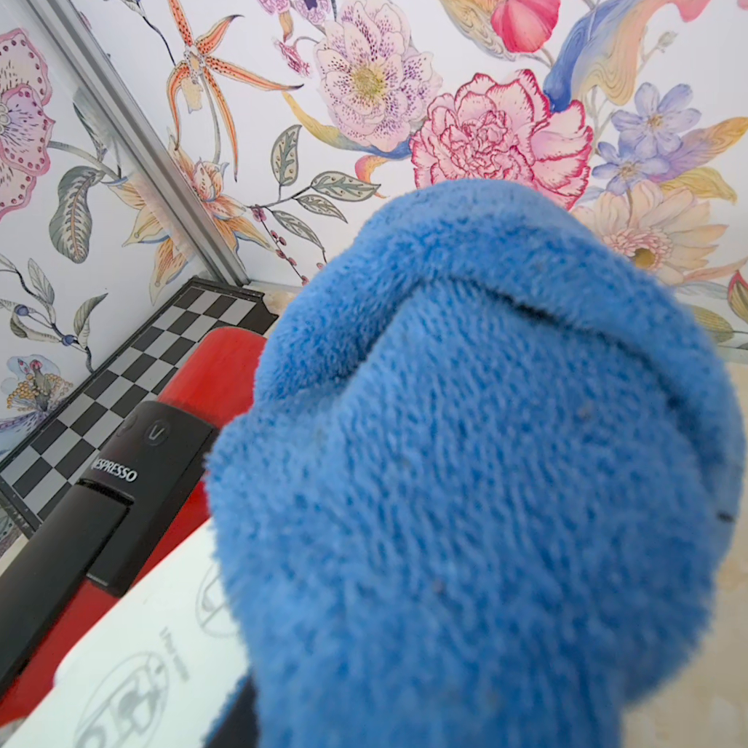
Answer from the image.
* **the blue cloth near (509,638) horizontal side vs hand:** Right
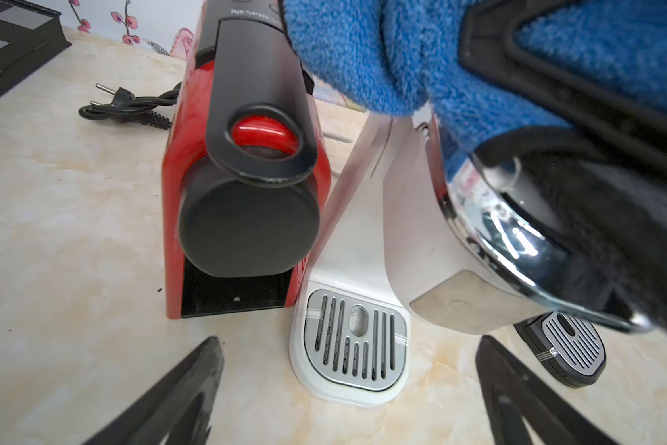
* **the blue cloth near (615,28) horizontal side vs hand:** Right
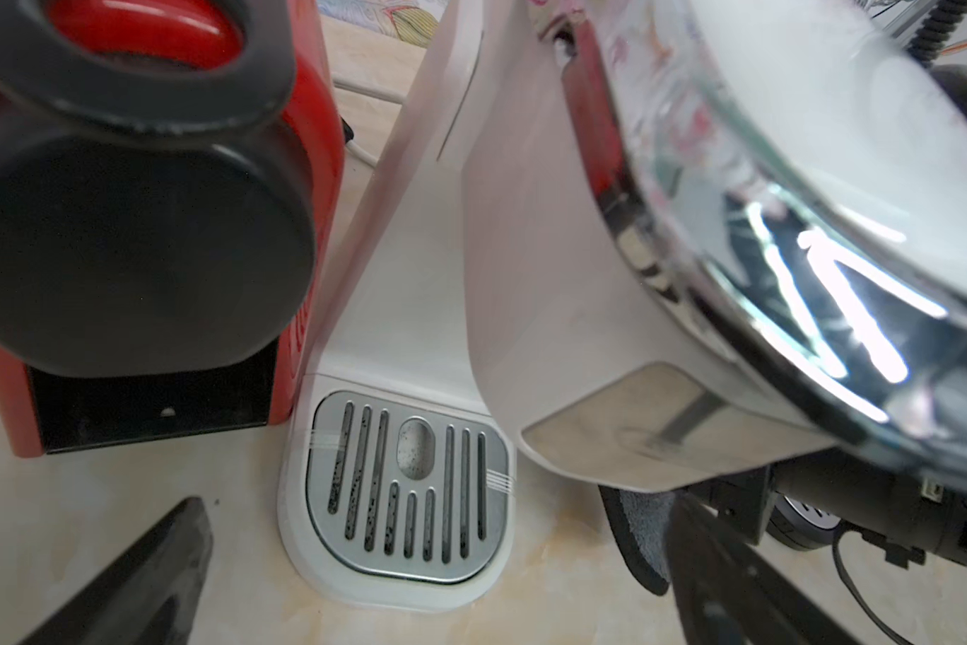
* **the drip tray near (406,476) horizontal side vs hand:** Left
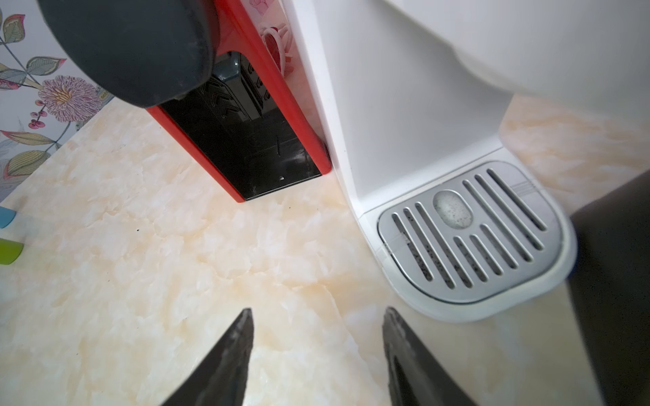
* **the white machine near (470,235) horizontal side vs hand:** Right
